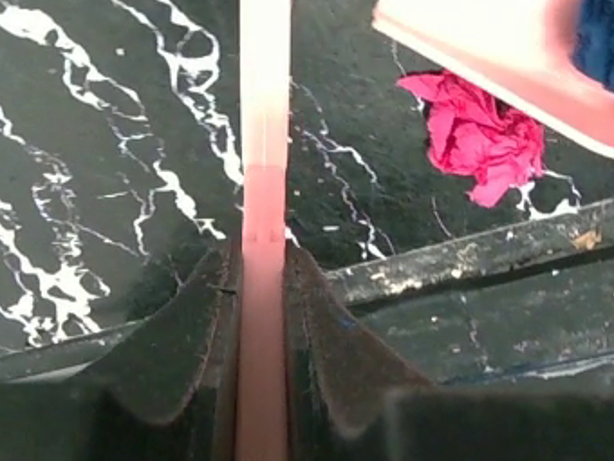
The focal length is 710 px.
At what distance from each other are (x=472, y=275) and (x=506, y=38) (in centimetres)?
15.4

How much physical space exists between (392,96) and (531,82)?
0.07 metres

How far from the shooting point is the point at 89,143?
1.111ft

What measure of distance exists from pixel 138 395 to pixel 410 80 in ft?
0.84

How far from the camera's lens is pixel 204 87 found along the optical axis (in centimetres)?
31.7

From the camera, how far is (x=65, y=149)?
1.121ft

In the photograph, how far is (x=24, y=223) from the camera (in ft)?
1.22

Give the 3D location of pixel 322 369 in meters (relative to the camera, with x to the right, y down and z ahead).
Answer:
(0.002, 0.016, 0.083)

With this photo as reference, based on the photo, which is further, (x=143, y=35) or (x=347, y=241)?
(x=347, y=241)

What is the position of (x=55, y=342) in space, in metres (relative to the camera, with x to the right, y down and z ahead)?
(-0.150, 0.067, 0.421)

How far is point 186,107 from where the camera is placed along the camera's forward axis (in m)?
0.32

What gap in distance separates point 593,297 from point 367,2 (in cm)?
19.8

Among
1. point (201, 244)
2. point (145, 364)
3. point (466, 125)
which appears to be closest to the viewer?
point (145, 364)

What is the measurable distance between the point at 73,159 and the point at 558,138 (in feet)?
0.76

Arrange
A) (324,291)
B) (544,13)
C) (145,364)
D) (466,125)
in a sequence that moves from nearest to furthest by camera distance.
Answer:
(145,364) → (324,291) → (544,13) → (466,125)

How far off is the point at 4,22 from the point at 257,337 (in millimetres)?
252

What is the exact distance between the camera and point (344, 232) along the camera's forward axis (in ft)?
1.18

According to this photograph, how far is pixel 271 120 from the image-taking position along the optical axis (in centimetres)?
13.0

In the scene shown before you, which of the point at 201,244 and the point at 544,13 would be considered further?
the point at 201,244

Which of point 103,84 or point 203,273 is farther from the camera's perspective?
point 103,84

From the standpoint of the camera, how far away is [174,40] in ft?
1.00

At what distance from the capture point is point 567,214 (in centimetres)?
34.5

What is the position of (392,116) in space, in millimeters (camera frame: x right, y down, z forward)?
(39, -52, 320)
